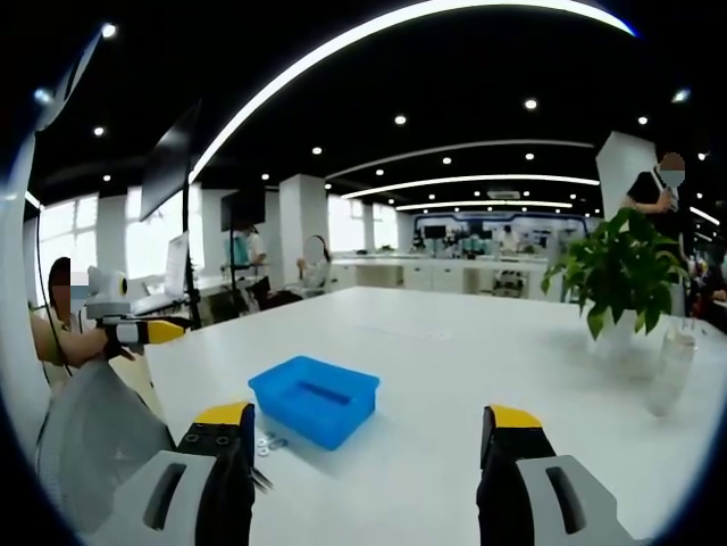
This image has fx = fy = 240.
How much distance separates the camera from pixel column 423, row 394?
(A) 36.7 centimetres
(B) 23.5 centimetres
(A) 36.7 centimetres
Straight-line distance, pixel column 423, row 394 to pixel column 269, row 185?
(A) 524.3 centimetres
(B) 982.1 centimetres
(A) 524.3 centimetres
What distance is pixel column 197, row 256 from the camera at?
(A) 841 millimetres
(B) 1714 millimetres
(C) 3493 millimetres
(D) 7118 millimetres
(C) 3493 millimetres
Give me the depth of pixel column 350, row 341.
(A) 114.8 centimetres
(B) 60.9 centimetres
(B) 60.9 centimetres
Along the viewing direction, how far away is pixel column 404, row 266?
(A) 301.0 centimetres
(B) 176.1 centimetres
(A) 301.0 centimetres
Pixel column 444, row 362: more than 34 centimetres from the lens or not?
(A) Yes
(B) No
(A) Yes
